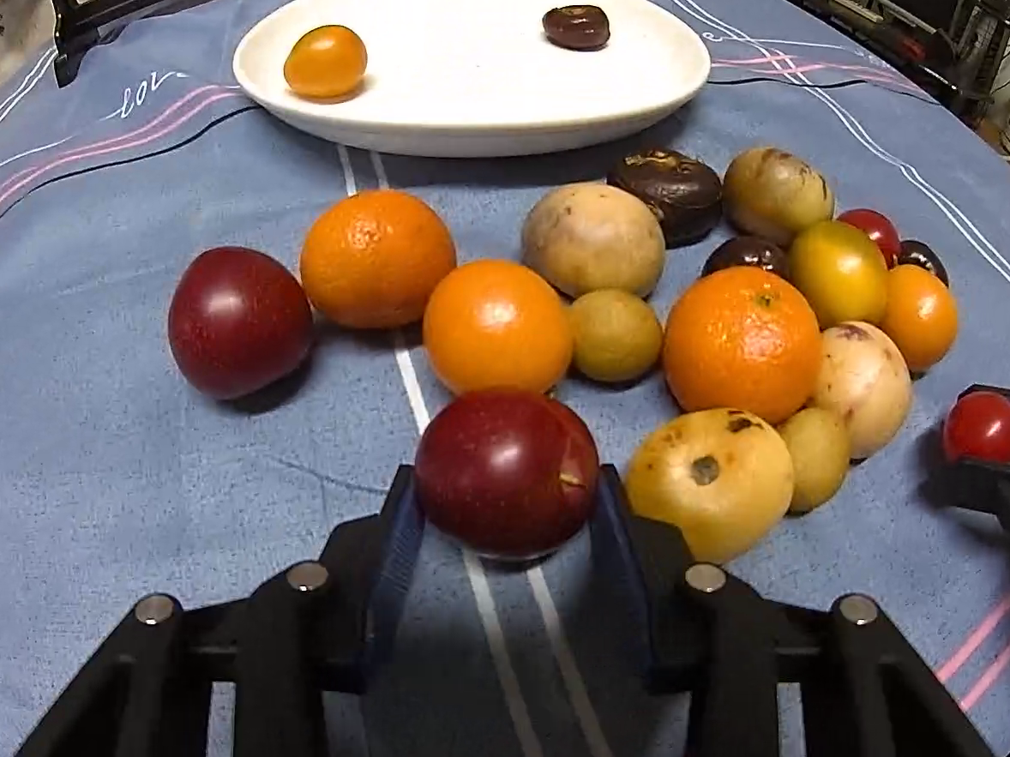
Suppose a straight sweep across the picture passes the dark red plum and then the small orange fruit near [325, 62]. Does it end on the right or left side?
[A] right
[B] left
[B]
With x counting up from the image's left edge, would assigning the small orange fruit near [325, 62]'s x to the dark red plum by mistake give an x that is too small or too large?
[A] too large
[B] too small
[B]
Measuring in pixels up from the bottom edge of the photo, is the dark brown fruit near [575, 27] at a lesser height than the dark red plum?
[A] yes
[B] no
[B]
